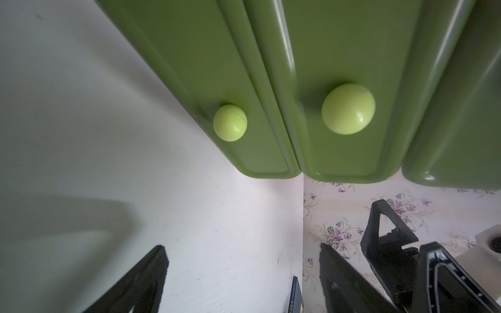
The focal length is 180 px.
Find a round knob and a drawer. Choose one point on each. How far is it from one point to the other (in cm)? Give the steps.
Round knob: at (348, 107), depth ~ 8.6 cm
Drawer: at (209, 67), depth ~ 9.9 cm
Difference across the image ~ 7.5 cm
Depth difference = 9.9 - 8.6 = 1.3 cm
Total distance = sqrt(difference across the image**2 + depth difference**2) = sqrt(7.5**2 + 1.3**2) = 7.6 cm
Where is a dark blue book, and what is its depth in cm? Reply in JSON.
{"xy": [296, 298], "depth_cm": 43.1}
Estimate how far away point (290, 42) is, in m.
0.08
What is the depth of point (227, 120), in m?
0.11
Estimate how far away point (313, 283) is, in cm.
61.5
